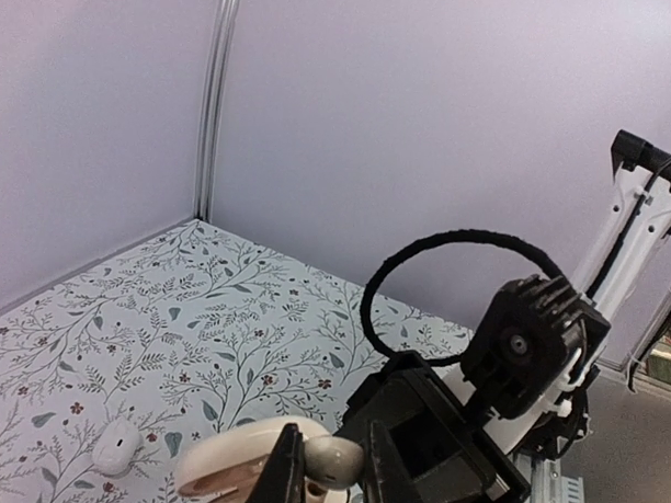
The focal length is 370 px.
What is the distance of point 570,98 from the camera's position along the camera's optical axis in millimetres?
502

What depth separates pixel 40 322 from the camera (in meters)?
0.419

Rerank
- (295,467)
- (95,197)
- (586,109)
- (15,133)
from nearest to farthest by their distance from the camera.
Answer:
(295,467) < (15,133) < (586,109) < (95,197)

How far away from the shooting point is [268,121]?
72.9 centimetres

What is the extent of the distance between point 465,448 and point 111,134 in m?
0.662

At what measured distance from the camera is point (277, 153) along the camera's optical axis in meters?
0.747

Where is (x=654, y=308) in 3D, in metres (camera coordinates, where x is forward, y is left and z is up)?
(0.544, -0.624, -0.113)

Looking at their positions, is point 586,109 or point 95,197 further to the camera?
point 95,197

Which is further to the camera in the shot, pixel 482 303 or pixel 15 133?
pixel 482 303

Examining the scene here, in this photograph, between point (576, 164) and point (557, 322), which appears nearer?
point (557, 322)

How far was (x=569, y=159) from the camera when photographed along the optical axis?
538mm

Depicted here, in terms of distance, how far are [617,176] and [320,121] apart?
548 millimetres

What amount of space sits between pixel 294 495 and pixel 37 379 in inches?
18.43

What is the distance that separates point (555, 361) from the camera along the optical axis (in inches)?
4.14

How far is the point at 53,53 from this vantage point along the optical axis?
0.378 meters

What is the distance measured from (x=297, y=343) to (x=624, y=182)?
453 millimetres

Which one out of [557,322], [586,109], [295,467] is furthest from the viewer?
[586,109]

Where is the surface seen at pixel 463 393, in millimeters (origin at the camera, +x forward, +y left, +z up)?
(162, -61, -68)

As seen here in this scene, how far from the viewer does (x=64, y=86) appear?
420 mm

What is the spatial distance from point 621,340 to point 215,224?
945 mm

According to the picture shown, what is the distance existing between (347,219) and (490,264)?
0.951 ft

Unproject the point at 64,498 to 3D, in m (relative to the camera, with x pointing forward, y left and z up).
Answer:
(0.239, 0.260, -0.238)

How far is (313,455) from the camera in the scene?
0.077 m
